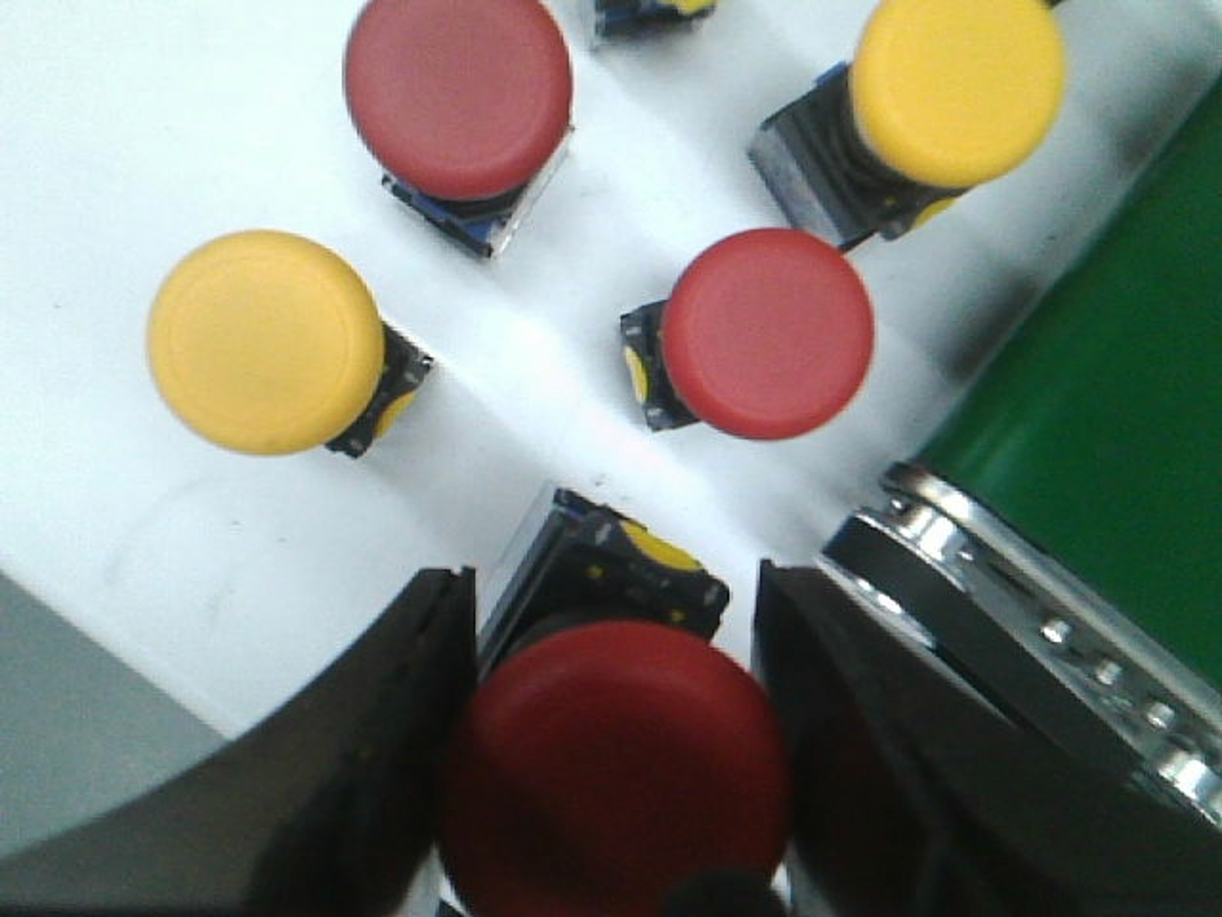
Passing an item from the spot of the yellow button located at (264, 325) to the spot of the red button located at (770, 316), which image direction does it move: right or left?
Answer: Right
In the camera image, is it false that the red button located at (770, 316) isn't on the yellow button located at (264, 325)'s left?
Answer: No
